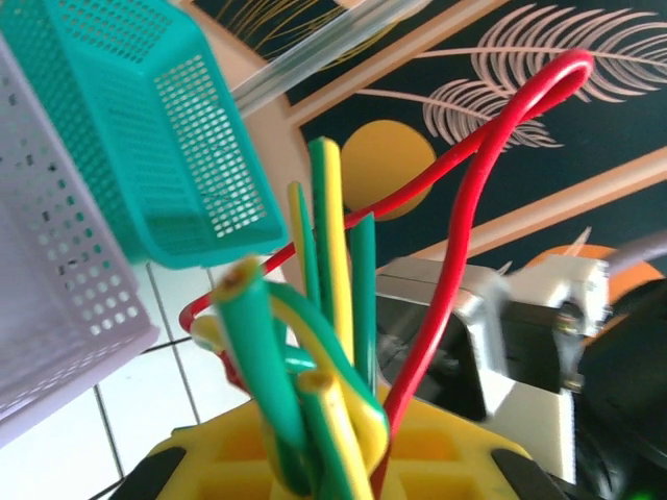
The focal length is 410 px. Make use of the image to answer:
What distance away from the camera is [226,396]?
19.42 inches

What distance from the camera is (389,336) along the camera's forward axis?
12.7cm

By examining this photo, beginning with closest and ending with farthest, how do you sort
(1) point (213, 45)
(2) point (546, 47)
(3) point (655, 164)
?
(3) point (655, 164), (2) point (546, 47), (1) point (213, 45)

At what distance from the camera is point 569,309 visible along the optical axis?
0.11 meters

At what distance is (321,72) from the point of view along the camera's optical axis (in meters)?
0.77

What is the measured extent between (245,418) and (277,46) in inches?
30.31

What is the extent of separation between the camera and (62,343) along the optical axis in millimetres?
347

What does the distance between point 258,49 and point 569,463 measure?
75.4 cm

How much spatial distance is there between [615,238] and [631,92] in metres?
0.21

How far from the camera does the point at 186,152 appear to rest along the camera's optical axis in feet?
1.92

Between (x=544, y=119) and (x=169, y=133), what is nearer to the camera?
(x=169, y=133)

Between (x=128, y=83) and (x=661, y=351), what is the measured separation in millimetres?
623

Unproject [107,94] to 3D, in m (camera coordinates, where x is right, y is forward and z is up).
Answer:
(-0.281, 0.512, 0.198)

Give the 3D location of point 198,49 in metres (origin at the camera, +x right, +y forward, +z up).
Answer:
(-0.187, 0.577, 0.286)

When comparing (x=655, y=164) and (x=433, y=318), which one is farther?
(x=655, y=164)

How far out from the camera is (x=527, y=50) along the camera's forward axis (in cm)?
63.3

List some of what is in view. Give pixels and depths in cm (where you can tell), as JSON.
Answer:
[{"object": "red cable", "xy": [470, 207]}, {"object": "teal basket", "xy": [156, 125], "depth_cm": 57.2}]

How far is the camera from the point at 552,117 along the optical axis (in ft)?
2.04
